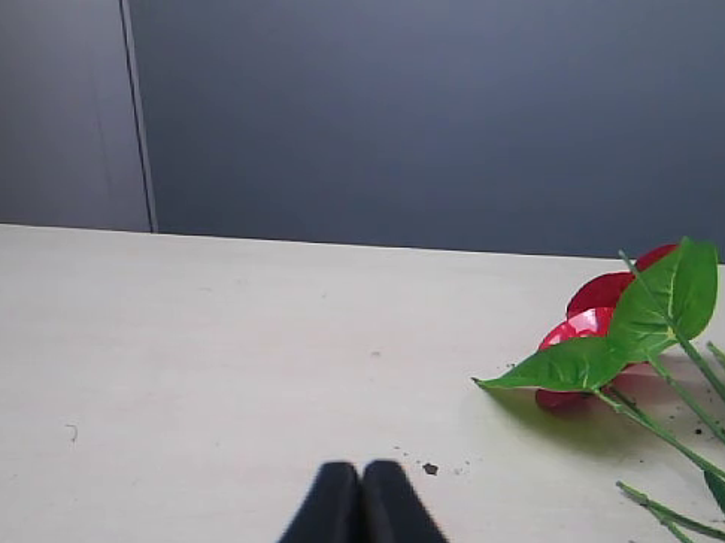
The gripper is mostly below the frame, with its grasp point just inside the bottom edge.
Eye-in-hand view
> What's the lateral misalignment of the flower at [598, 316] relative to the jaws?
15.9 cm right
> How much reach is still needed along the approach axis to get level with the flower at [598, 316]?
34.8 cm
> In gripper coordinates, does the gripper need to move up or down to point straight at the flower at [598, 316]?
down
